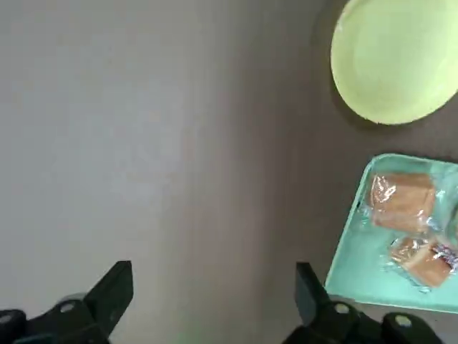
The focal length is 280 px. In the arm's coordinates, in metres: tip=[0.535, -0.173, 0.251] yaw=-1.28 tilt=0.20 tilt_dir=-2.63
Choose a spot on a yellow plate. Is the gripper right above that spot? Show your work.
Yellow plate: pixel (395, 46)
Spot straight below the gripper: (219, 155)
Gap right in the picture: about 0.227 m
Gap up in the picture: about 0.142 m
Picture right, in the arm's axes = (cos(yaw), sin(yaw)) = (cos(-1.28), sin(-1.28)) = (0.287, -0.958)
Picture up, in the arm's axes = (-sin(yaw), cos(yaw)) = (0.958, 0.287)
Move = gap right * picture right + gap up * picture up = 0.227 * (0.287, -0.958) + 0.142 * (0.958, 0.287) = (0.201, -0.177) m
Goal = tip + move = (0.535, -0.173) + (0.201, -0.177) = (0.736, -0.350) m
Distance to move = sqrt(0.201^2 + (-0.177)^2) = 0.268 m
Lined up (within 0.02 m)? 0.268 >= 0.02, so no
